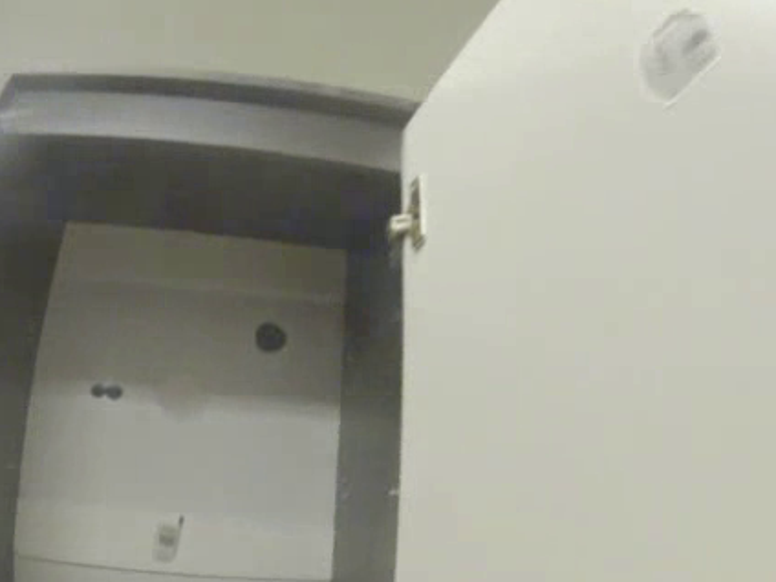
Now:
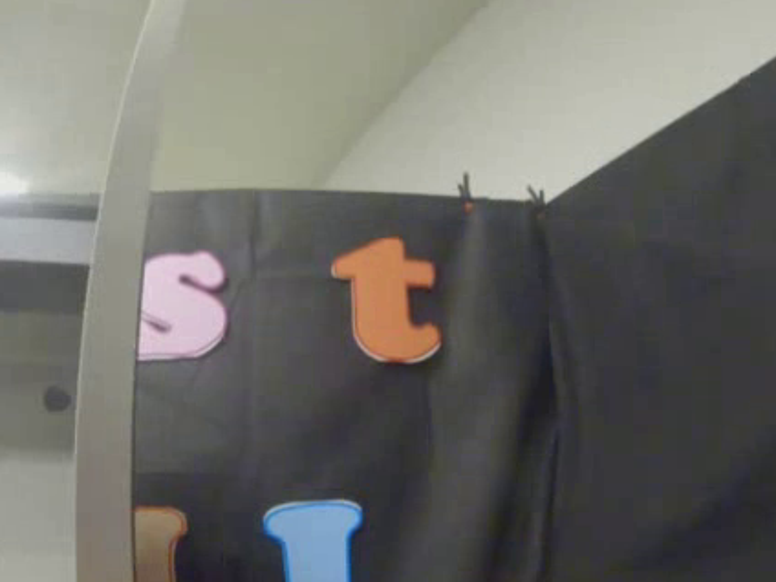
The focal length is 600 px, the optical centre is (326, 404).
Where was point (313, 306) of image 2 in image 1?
hidden
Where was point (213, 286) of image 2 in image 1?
hidden
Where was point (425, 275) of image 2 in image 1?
hidden
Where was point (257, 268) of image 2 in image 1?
hidden
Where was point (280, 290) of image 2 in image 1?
hidden
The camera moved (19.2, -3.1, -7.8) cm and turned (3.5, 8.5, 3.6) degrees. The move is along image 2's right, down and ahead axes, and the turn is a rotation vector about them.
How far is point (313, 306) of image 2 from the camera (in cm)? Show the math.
Same point in image 1: hidden, so can't triangulate
Depth: about 100.3 cm
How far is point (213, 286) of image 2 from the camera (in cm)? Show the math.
Same point in image 1: hidden, so can't triangulate
Depth: about 101.1 cm
